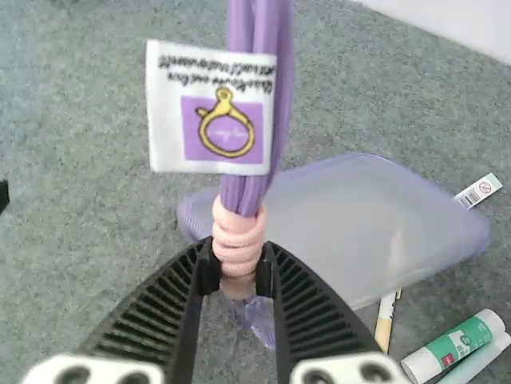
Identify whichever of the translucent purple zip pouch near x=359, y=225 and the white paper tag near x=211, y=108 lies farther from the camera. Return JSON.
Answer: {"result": "translucent purple zip pouch"}
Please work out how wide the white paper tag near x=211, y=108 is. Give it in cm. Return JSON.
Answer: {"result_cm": 2.9}
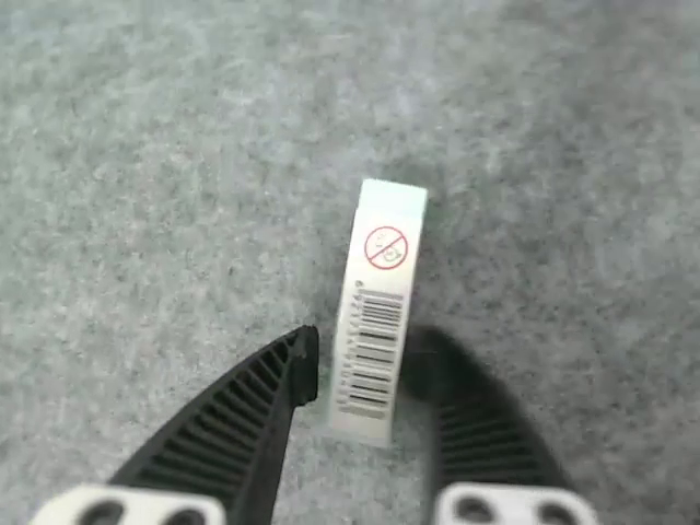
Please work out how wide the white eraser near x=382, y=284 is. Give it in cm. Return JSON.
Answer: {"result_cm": 1.6}
